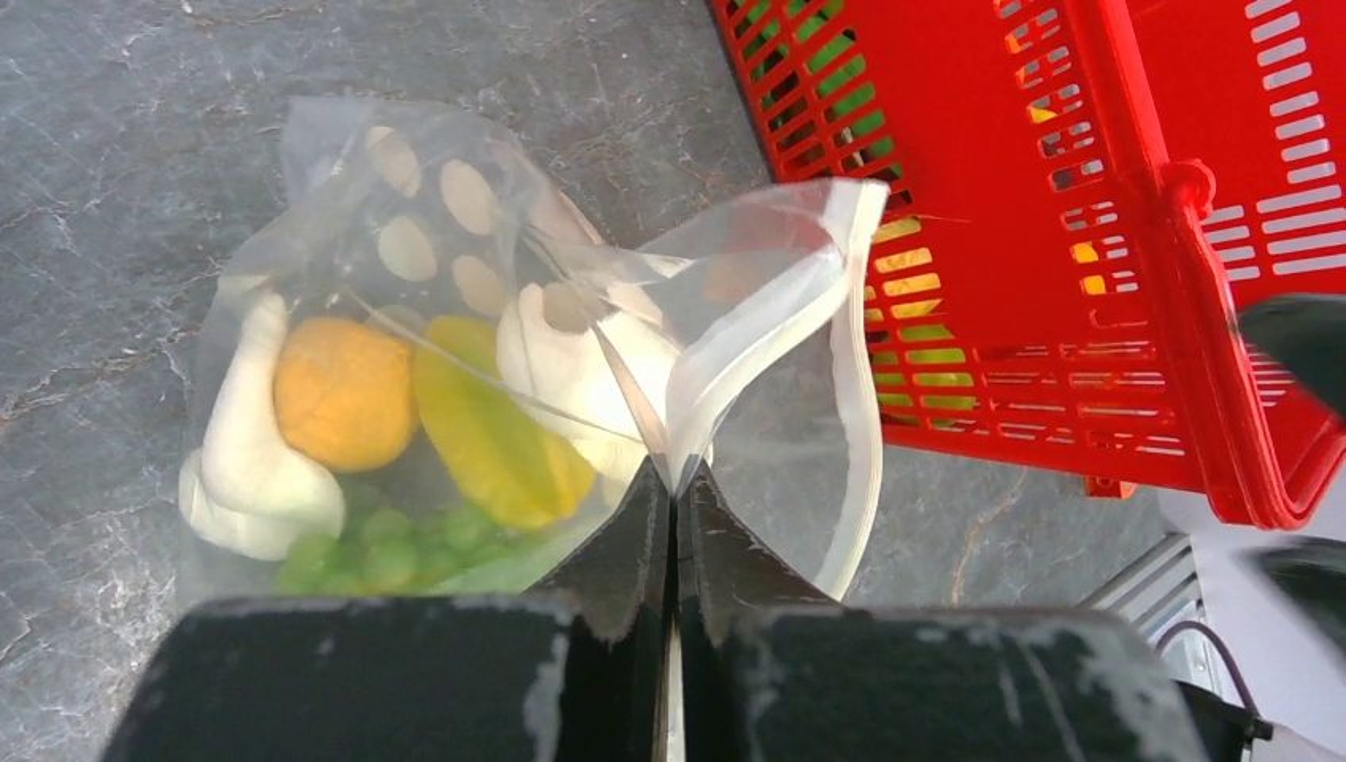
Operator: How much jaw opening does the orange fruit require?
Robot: 0.055m
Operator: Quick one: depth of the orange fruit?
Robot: 0.288m
